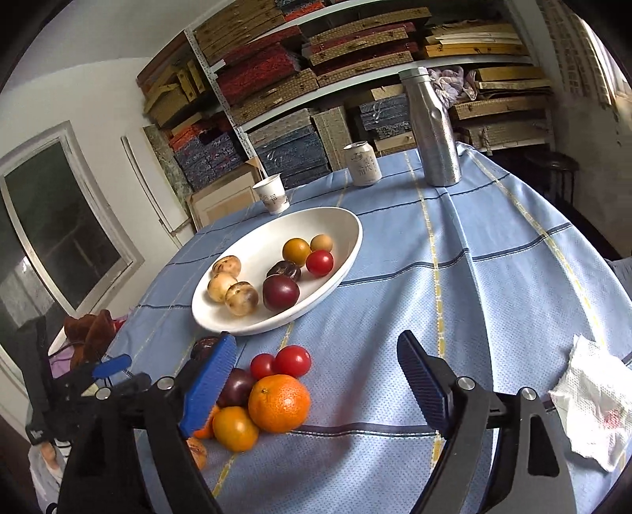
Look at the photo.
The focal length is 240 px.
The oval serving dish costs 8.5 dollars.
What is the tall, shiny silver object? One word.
Bottle

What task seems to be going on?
Sorting fruits and vegetables

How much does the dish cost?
The dish costs 8.5 dollars.

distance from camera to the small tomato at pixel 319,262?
27.4 cm

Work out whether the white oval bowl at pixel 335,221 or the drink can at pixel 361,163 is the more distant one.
The drink can

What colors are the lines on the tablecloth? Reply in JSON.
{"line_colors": ["yellow", "dark blue"]}

